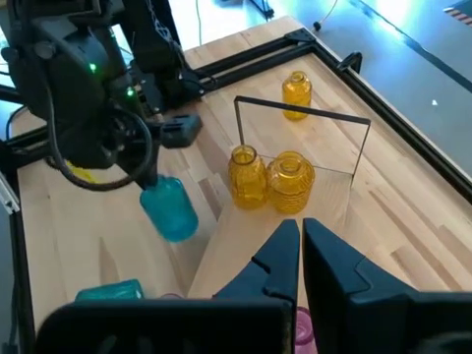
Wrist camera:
Query: I'd like to know the width of the held teal vase. (in centimeters) A rough figure will do.
Result: 6
